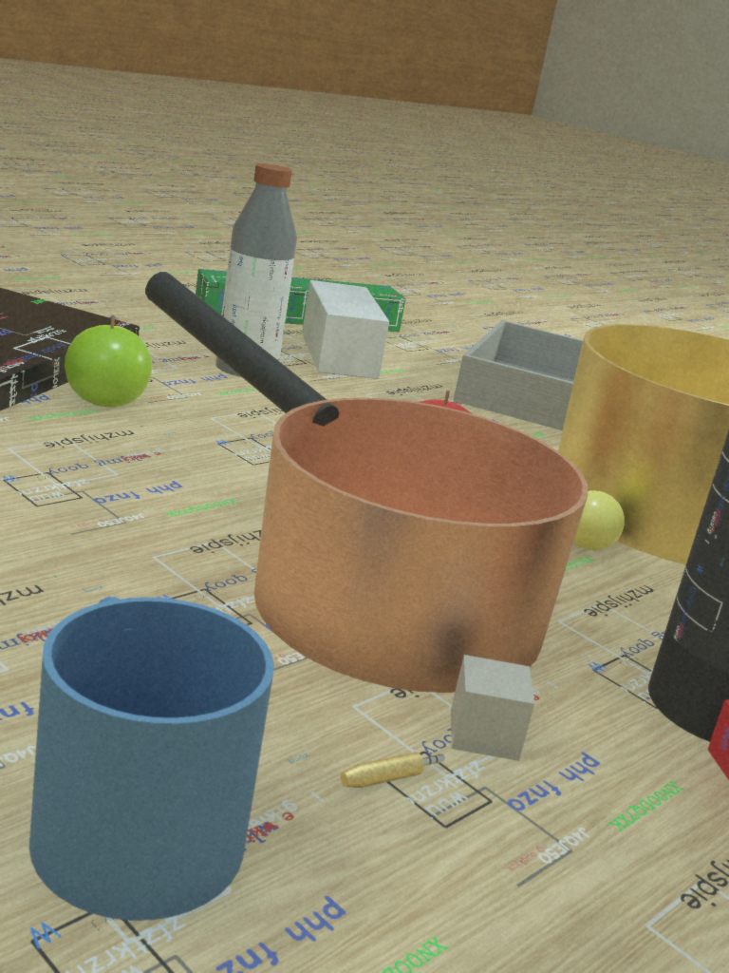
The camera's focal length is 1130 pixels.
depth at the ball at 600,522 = 73.7 cm.
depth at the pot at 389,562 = 53.8 cm.
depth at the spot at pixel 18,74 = 284.1 cm.
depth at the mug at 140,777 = 37.5 cm.
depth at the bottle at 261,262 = 92.9 cm.
